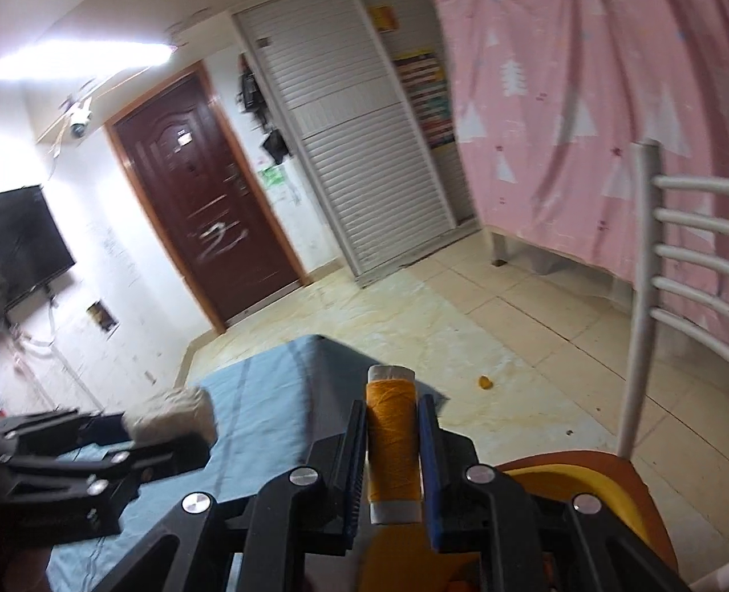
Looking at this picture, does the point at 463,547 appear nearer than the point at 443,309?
Yes

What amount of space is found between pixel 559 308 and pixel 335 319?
1.281 m

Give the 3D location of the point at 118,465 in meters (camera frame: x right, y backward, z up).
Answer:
(-0.106, -0.108, -0.068)

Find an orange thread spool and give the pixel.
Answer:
[392, 442]

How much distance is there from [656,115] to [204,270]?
2.898m

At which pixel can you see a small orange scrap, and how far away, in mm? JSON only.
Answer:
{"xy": [484, 382], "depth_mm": 1192}

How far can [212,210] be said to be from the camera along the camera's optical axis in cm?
248.6

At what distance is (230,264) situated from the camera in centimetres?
265.7

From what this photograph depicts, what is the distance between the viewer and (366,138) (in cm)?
199.4

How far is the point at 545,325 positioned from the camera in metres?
1.289

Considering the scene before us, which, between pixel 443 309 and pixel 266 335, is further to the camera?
pixel 266 335

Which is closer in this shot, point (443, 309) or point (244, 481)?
point (244, 481)

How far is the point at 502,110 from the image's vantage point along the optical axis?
4.083ft

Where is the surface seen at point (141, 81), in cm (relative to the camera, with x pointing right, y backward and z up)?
(-158.2, -174.0, 153.3)

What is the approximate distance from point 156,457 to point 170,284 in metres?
2.824

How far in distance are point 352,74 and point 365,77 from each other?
0.083 metres

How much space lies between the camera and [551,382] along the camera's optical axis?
3.430 ft

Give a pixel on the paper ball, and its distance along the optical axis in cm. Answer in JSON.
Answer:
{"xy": [172, 417], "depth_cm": 15.2}

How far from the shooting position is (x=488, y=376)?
1.206 m

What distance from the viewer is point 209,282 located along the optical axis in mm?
2649

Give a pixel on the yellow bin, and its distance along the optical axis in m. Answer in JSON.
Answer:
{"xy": [577, 482], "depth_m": 0.210}
